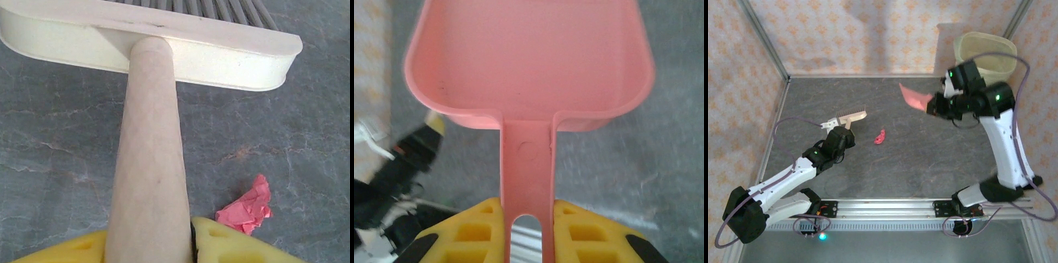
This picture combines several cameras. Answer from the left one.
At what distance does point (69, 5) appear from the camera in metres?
0.14

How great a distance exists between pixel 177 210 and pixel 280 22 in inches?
15.95

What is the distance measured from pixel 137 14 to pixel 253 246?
113 millimetres

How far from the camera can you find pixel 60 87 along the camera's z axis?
243 millimetres

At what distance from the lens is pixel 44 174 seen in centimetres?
21.6

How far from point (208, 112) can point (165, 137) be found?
214 millimetres

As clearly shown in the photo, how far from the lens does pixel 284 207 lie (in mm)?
318

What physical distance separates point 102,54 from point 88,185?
0.382 ft

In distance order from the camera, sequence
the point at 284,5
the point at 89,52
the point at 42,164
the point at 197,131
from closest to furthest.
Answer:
1. the point at 89,52
2. the point at 42,164
3. the point at 197,131
4. the point at 284,5

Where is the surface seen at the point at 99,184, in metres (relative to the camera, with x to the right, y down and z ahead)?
(-0.057, 0.040, 0.233)

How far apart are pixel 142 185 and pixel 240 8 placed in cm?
14.4

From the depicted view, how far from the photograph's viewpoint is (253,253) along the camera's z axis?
0.07 metres

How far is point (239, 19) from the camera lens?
0.18 meters

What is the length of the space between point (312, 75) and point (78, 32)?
1.163 ft

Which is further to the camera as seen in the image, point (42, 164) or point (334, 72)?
point (334, 72)

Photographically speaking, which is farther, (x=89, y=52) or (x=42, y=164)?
(x=42, y=164)

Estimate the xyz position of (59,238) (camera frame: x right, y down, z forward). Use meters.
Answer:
(-0.078, 0.072, 0.208)

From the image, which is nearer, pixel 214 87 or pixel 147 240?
pixel 147 240

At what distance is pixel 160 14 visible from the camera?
5.91 inches

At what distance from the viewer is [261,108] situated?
0.35 metres

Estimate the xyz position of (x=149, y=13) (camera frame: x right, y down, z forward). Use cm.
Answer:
(-1.2, -5.7, 14.9)

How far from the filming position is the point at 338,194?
36.3 cm

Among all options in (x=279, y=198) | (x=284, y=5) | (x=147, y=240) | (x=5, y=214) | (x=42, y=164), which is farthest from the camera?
(x=284, y=5)
